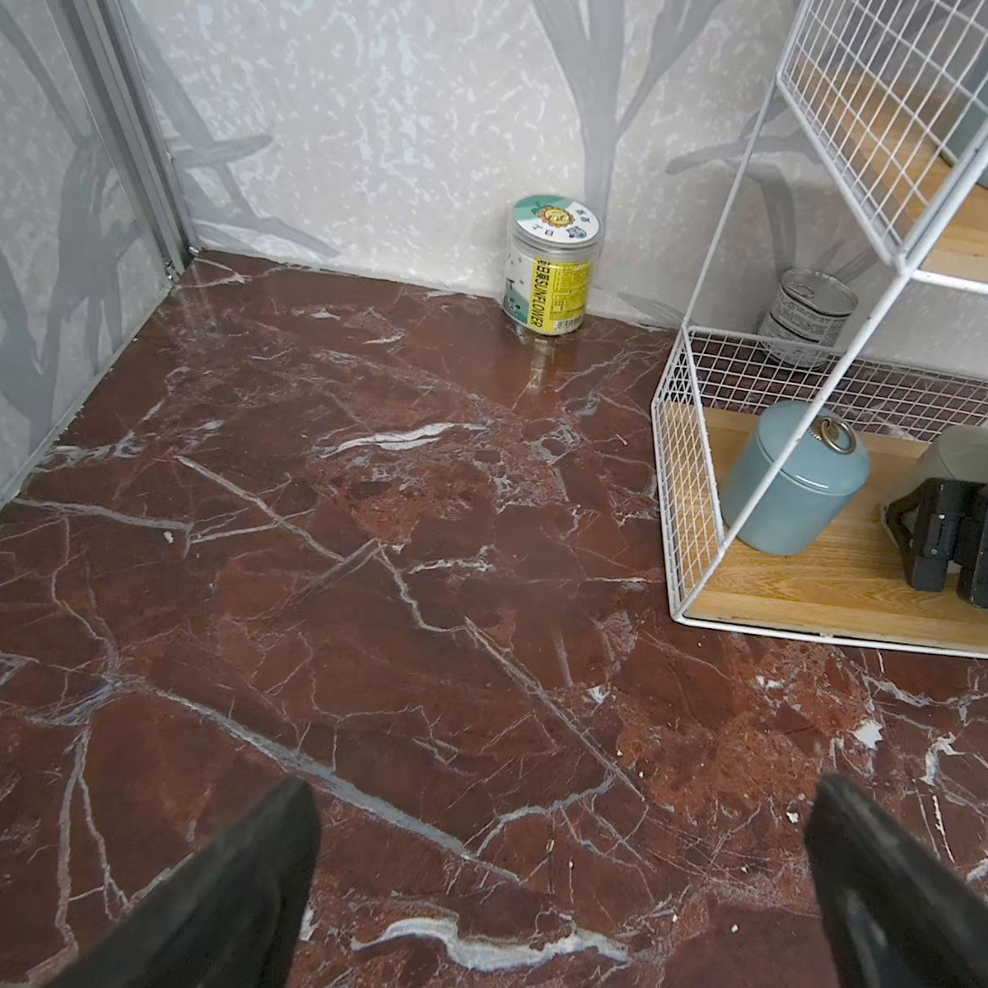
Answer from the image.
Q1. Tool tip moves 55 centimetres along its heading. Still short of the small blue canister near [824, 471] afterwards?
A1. No

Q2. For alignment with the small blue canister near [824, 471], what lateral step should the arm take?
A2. Right 0.162 metres

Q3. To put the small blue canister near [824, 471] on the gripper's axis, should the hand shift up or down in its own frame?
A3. Down

